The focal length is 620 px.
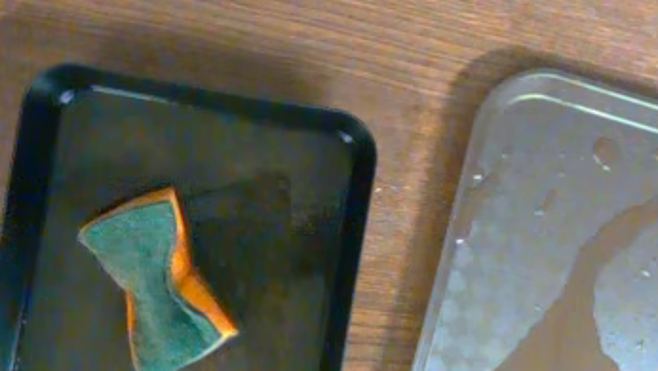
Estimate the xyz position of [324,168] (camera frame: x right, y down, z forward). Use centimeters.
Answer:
(-0.2, -1.0, 37.7)

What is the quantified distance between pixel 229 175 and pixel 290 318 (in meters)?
0.093

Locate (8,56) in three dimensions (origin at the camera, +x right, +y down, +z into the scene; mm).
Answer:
(-185, -75, 362)

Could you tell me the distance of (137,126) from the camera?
1.202ft

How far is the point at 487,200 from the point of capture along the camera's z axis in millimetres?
388

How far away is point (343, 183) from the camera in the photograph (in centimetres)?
37.8

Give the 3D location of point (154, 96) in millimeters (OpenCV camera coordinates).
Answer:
(-102, -52, 366)

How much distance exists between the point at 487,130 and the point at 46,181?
0.266 meters

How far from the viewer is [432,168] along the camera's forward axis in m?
0.386

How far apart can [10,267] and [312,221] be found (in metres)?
0.170

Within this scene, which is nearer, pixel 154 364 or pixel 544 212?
pixel 154 364

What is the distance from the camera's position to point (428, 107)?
0.386 m

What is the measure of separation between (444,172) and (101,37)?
0.221 metres

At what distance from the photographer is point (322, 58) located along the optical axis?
38.0 cm

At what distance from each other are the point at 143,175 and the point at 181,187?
2.3cm

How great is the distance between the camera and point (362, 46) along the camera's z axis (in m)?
0.383

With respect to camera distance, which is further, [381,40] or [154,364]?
[381,40]

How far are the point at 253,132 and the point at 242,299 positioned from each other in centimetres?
10.0

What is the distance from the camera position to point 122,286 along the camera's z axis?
34.1cm

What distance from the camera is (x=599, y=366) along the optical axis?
39.4cm
